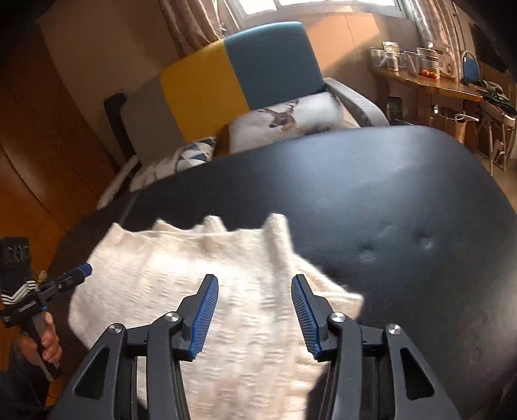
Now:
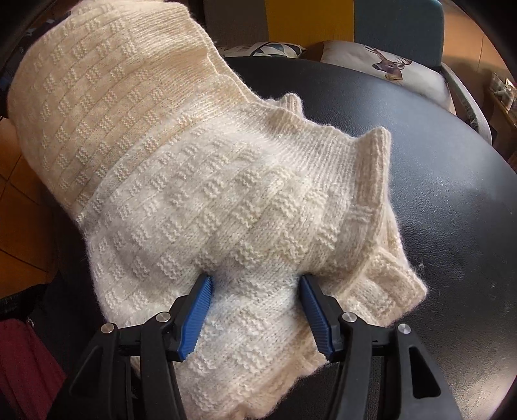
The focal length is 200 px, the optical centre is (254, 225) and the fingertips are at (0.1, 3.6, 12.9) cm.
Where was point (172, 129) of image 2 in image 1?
[144, 282]
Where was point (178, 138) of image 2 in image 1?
[150, 285]
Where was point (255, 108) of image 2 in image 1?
[189, 242]
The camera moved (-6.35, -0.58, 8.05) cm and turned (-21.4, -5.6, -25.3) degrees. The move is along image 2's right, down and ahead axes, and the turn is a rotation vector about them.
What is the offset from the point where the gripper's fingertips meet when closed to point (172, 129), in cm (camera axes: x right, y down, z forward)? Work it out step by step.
Match in image 1: (144, 282)
Lens distortion: too large to triangulate
Depth ≈ 15.6 cm
Right of the camera ≈ -7.5 cm
Down from the camera ≈ -8.8 cm
From the fingertips = (right, down, depth) - fingertips = (-7.5, -8.8, 15.6) - (0.1, 3.6, 12.9) = (-7.6, -12.4, 2.7) cm
If I closed now, would that point be between the fingertips? no
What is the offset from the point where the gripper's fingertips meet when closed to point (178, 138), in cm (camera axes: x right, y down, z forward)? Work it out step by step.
Match in image 1: (150, 285)
Lens distortion: too large to triangulate
Depth ≈ 15.5 cm
Right of the camera ≈ -6.7 cm
Down from the camera ≈ -7.7 cm
From the fingertips = (right, down, depth) - fingertips = (-6.7, -7.7, 15.5) - (0.1, 3.6, 12.9) = (-6.8, -11.3, 2.6) cm
If I closed now, would that point be between the fingertips? no
